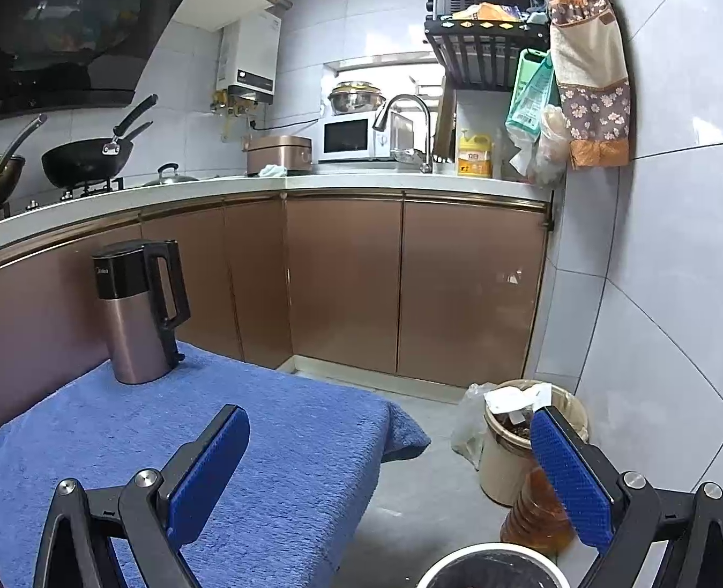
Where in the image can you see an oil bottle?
[541, 510]

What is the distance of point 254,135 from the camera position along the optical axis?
5.410 ft

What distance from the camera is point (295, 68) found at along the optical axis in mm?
1528

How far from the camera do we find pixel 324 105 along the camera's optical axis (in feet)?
5.064

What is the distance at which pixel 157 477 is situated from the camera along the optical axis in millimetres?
64

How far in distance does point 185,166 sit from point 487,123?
1367mm

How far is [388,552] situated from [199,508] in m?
0.763

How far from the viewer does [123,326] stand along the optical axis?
46.3 cm

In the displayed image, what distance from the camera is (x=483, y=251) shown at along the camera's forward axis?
3.094 feet

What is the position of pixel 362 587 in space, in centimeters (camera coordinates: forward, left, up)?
(50.7, 1.5, -63.1)

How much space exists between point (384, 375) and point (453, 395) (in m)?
0.269

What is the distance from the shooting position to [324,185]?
107.4cm

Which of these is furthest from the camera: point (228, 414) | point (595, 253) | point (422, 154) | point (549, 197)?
point (422, 154)

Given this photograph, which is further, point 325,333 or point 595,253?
point 325,333

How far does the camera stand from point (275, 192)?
3.631 feet

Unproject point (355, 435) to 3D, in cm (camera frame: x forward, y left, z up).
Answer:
(39.4, 1.0, -17.9)

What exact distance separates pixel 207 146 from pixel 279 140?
376 mm

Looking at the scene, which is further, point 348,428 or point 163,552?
point 348,428
